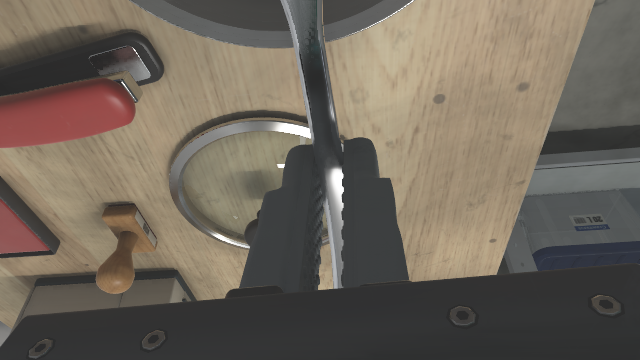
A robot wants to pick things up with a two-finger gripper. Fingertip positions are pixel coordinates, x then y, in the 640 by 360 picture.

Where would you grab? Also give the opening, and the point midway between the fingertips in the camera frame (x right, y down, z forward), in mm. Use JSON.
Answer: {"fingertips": [[96, 263], [147, 259]], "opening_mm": 49, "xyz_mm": [-182, 75, 414]}

